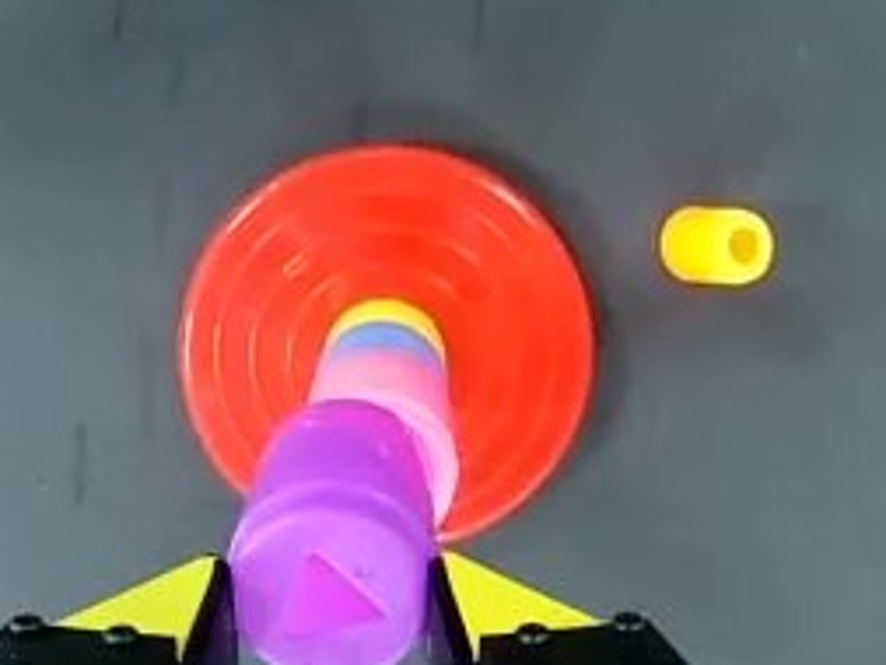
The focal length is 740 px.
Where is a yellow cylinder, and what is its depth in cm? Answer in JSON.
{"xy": [712, 243], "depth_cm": 25.6}
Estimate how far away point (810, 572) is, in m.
0.303
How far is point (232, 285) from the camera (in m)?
0.297
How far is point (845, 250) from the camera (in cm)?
28.6
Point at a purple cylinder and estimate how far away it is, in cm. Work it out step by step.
Pixel: (330, 551)
Endpoints: (232, 540), (432, 540)
Size in the image = 432 - 232 = 200 px
Actual size ≈ 3.1 cm
Depth = focal length * actual size / size in the image = 740 * 3.1 / 200 = 11.5 cm
